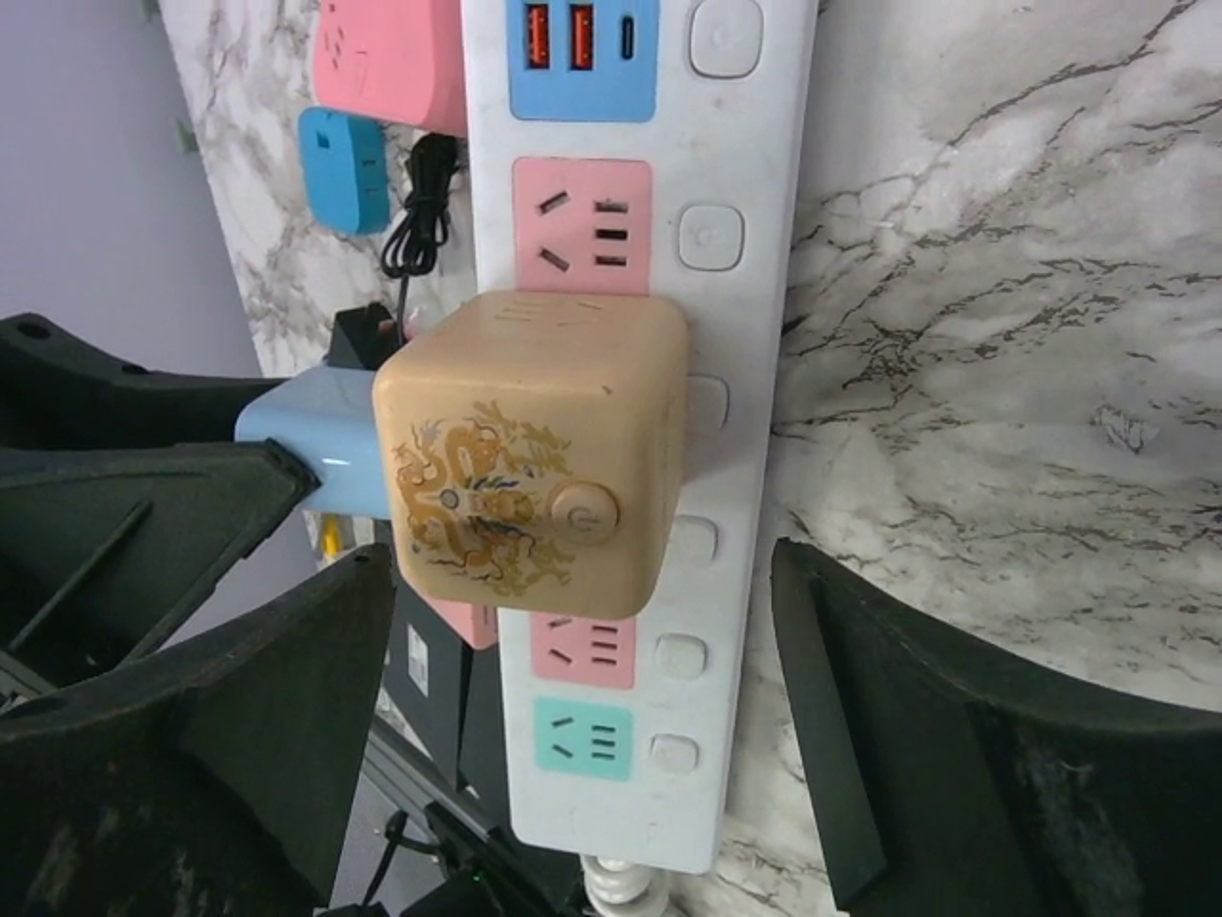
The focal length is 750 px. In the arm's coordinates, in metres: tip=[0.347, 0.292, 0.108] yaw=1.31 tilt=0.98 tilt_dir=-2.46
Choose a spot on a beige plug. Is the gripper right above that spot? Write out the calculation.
Beige plug: pixel (527, 415)
Spot straight below the gripper: (588, 561)
Error right in the image ≈ -0.006 m
Error up in the image ≈ 0.031 m
Image right, in the arm's axes = (cos(yaw), sin(yaw)) = (cos(1.31), sin(1.31)) = (0.258, 0.966)
Image up, in the arm's axes = (-sin(yaw), cos(yaw)) = (-0.966, 0.258)
Move = error right × image right + error up × image up = -0.006 × (0.258, 0.966) + 0.031 × (-0.966, 0.258) = (-0.031, 0.002) m
New position = tip + move = (0.347, 0.292) + (-0.031, 0.002) = (0.316, 0.294) m
Length of the move = √((-0.031)² + 0.002²) = 0.031 m
Lined up (within 0.02 m)? 0.031 ≥ 0.02, so no
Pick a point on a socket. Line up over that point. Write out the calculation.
Socket: pixel (583, 211)
Spot straight below the gripper: (588, 561)
Error right in the image ≈ -0.041 m
Error up in the image ≈ 0.065 m
Image right, in the arm's axes = (cos(yaw), sin(yaw)) = (cos(1.31), sin(1.31)) = (0.258, 0.966)
Image up, in the arm's axes = (-sin(yaw), cos(yaw)) = (-0.966, 0.258)
Move = error right × image right + error up × image up = -0.041 × (0.258, 0.966) + 0.065 × (-0.966, 0.258) = (-0.073, -0.023) m
New position = tip + move = (0.347, 0.292) + (-0.073, -0.023) = (0.274, 0.269) m
Length of the move = √((-0.073)² + (-0.023)²) = 0.077 m
Already lined up (within 0.02 m)? 0.077 ≥ 0.02, so no
